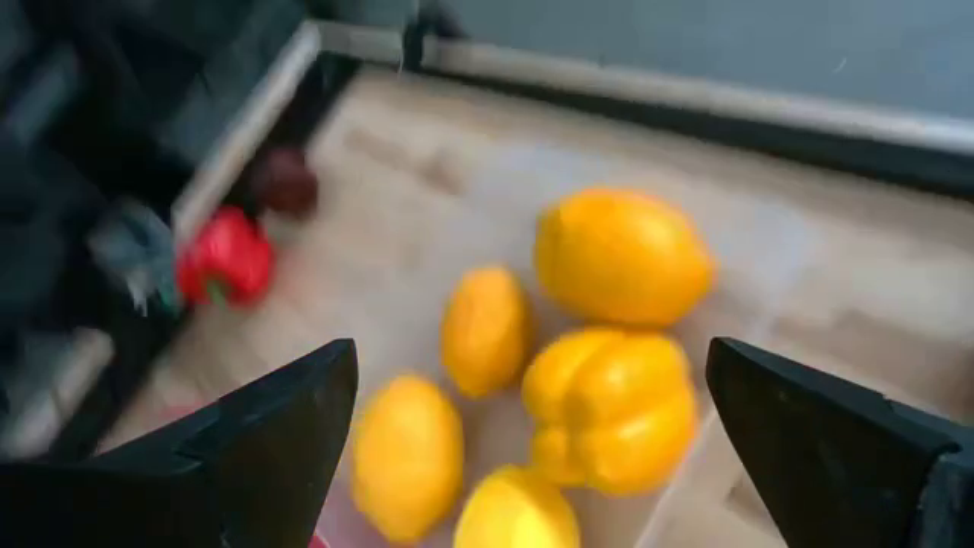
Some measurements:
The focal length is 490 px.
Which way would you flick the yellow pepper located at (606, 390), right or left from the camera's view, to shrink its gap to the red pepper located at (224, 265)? Left.
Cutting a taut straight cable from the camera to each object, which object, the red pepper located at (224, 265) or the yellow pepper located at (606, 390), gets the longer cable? The red pepper.
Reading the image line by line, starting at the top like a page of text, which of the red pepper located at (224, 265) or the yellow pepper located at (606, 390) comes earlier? The red pepper.
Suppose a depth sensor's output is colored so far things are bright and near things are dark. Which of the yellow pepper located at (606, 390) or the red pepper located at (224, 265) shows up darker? The yellow pepper.
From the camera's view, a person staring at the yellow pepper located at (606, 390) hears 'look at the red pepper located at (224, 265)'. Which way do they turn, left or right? Left.
